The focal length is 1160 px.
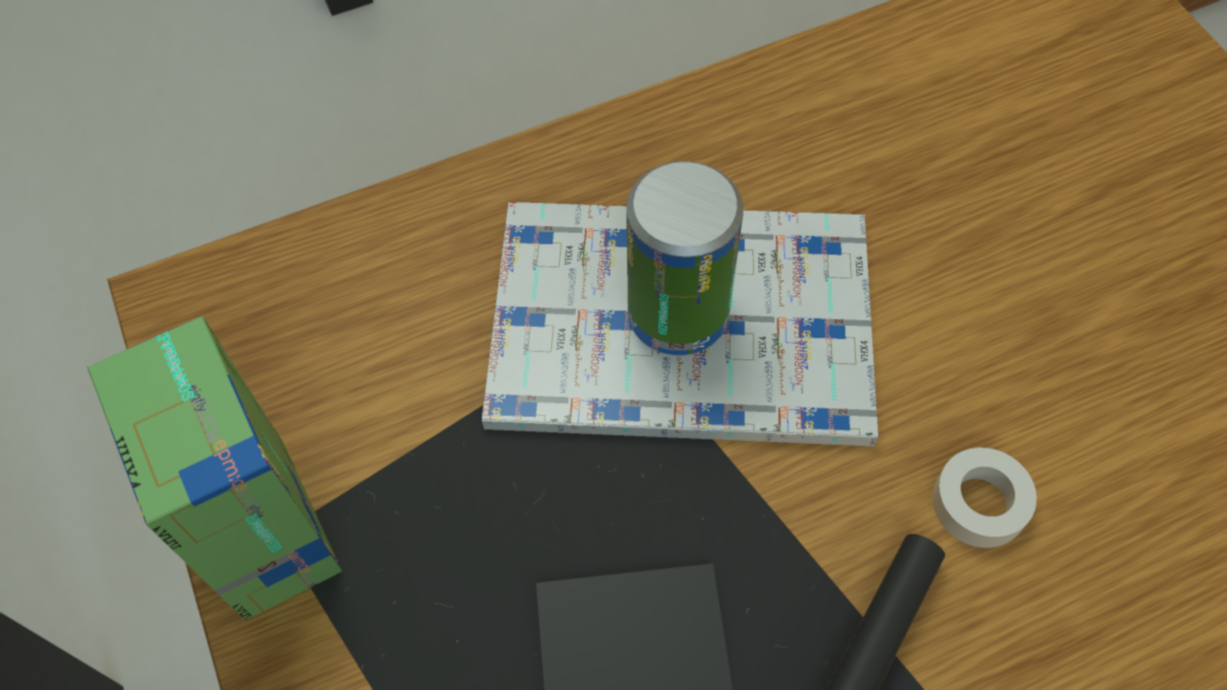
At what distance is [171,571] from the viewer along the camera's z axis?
146.9 centimetres

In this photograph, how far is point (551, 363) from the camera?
29.19 inches

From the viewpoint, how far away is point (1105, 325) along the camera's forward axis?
764 mm

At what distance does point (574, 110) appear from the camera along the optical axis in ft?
5.998

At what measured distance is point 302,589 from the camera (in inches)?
26.82

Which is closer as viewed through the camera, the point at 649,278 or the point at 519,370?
the point at 649,278

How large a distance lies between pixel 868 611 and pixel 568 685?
174 mm

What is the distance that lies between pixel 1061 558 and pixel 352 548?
1.386ft

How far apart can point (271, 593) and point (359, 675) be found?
0.069 metres

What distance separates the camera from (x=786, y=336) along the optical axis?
29.46 inches

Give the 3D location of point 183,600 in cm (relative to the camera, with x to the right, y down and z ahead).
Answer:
(-53.8, 31.9, 145.1)

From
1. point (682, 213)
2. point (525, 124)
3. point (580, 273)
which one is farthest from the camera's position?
point (525, 124)

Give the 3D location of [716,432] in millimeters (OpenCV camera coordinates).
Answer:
(64, 54, 719)

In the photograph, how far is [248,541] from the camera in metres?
0.601

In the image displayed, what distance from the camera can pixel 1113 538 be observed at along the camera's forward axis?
69.3 centimetres

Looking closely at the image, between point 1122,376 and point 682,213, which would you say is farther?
point 1122,376

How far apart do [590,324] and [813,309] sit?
0.146 metres

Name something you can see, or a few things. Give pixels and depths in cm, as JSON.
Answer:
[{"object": "box", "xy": [212, 469], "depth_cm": 55.0}]
